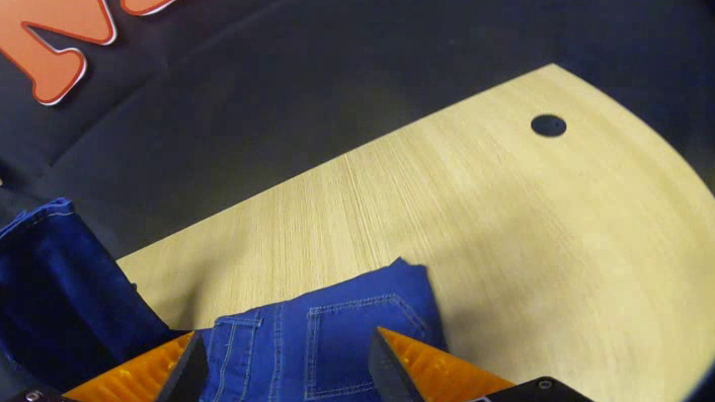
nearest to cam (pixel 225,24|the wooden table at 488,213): Pixel 225,24.
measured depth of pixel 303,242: 0.490 m.
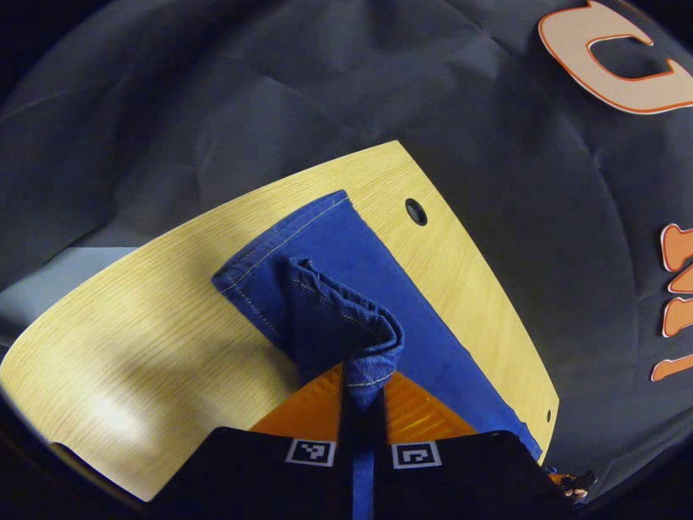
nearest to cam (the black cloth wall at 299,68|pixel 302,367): Pixel 302,367.
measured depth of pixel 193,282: 0.207 m.
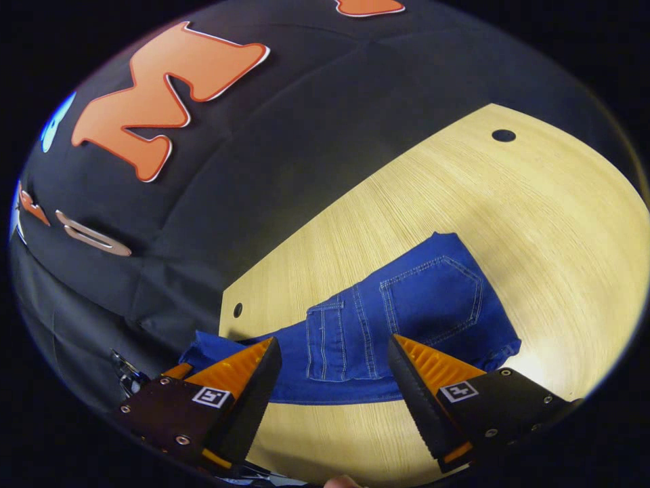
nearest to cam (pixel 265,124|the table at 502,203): The table at 502,203.
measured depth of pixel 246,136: 0.329 m.
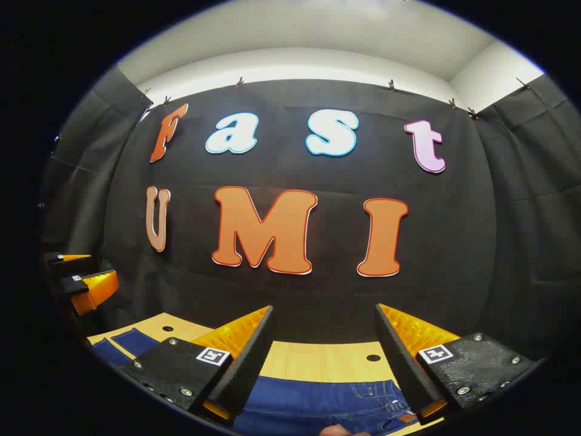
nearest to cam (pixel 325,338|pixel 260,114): Pixel 325,338.
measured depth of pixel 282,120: 0.733 m.
